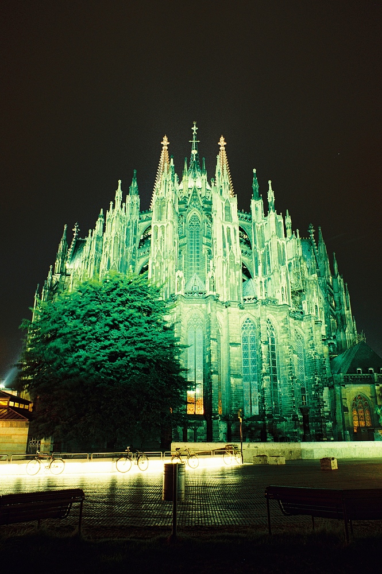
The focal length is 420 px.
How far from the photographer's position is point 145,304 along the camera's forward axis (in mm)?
25656

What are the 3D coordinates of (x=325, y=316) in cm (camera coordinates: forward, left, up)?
(5097, -1656, -363)

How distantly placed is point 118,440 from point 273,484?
804 inches

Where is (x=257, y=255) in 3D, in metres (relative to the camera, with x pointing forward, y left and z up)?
(44.19, -7.03, 3.33)

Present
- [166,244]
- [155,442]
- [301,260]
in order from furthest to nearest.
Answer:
1. [301,260]
2. [166,244]
3. [155,442]

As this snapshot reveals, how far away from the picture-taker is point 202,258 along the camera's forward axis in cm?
4438

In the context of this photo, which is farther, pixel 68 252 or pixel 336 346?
pixel 68 252

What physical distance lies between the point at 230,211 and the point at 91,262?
15.9m

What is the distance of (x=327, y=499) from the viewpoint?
5918 millimetres

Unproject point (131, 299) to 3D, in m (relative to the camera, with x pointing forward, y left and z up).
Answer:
(25.41, 3.62, -0.76)

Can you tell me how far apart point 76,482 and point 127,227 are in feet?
117

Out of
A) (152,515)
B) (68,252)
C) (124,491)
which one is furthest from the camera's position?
(68,252)

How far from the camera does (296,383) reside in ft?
129

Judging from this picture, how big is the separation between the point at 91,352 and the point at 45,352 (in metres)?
2.52

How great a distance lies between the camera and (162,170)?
59625 millimetres

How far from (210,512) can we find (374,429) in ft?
117

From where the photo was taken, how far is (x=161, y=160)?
200 feet

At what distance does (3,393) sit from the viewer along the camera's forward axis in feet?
85.1

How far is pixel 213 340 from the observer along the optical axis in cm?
3694

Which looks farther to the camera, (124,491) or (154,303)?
(154,303)

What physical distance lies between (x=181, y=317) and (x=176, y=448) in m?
18.0

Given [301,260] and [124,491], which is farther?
[301,260]

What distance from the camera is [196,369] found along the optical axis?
125 feet
